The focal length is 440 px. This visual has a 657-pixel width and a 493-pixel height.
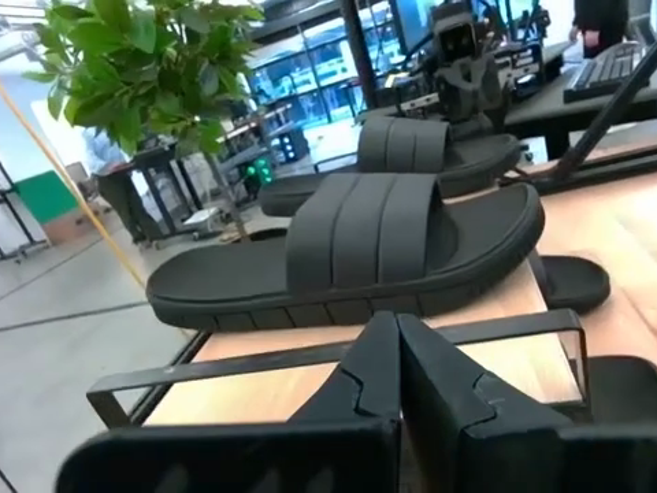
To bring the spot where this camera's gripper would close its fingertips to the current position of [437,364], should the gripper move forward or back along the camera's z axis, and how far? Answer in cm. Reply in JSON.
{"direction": "back", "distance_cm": 3.3}

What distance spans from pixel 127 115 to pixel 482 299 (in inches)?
15.37

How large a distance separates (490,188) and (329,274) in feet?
0.705

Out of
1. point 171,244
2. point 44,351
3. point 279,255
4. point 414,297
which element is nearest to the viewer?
point 414,297

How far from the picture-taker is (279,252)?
28.3 centimetres

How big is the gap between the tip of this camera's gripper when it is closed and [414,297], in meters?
0.095

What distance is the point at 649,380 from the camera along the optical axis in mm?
284

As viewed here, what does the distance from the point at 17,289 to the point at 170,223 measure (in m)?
1.532

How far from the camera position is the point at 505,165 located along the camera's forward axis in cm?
35.9

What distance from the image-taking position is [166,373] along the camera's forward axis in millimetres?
183

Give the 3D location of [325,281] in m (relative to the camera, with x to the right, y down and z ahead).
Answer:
(-0.001, 0.017, 0.213)

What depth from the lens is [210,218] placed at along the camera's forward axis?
3.924 meters

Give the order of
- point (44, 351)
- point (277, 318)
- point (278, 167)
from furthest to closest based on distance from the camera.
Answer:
1. point (278, 167)
2. point (44, 351)
3. point (277, 318)

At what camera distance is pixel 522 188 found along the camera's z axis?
24.7cm

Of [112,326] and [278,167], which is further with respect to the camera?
[278,167]

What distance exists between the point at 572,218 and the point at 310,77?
416.5 cm

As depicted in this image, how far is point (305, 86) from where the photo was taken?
443.0cm

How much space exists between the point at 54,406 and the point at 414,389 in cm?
260.6

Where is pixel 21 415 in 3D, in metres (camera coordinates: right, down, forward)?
(-1.484, 0.820, 2.211)

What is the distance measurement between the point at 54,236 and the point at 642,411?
572.3 cm

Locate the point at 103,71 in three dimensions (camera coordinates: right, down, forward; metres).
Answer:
(-0.211, -0.164, 0.428)

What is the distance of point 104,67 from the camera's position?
1.400 feet

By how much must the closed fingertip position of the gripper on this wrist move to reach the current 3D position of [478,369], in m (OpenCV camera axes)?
(0.008, 0.000, -0.036)

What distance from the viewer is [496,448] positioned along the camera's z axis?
4.8cm

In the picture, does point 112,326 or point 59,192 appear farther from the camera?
point 59,192

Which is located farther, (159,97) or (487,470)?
(159,97)

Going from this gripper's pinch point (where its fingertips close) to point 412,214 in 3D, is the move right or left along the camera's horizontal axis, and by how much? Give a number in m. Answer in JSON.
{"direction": "right", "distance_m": 0.025}
